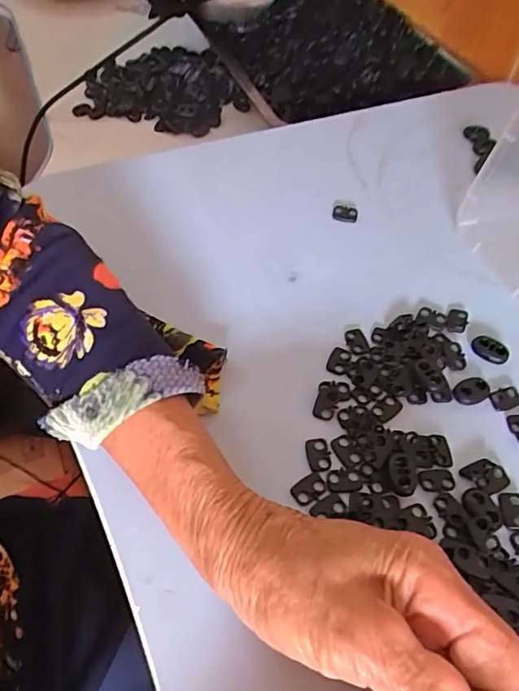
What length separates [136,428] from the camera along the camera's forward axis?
0.763 feet

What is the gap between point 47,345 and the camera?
247mm

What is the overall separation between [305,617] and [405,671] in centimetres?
3.5

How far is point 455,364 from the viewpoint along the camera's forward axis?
0.307 m

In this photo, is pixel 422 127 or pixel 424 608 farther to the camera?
pixel 422 127

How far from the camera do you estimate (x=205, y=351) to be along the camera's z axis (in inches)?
11.63

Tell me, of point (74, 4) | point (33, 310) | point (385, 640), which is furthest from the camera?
point (74, 4)

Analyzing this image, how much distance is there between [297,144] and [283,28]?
0.356m

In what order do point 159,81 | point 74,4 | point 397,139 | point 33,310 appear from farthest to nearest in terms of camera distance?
point 74,4, point 159,81, point 397,139, point 33,310

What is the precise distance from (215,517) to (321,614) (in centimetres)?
5.4

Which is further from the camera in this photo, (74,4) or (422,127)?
(74,4)

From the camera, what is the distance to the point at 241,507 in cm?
20.7

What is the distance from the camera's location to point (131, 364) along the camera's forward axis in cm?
23.9

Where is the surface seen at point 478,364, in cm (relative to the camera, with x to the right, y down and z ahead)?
(13.3, 1.2, 30.8)

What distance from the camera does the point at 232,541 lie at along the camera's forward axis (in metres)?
0.195

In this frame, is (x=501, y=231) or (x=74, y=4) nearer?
(x=501, y=231)

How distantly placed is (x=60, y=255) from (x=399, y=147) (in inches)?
11.88

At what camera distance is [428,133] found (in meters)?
0.432

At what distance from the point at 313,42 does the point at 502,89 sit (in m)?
0.274

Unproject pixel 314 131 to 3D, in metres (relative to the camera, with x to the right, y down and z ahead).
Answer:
(0.048, -0.188, 0.447)

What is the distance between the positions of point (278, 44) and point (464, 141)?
34.7 centimetres

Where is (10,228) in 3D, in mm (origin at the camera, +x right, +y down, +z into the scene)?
(-124, -58, 253)

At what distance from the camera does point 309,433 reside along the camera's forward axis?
280 mm
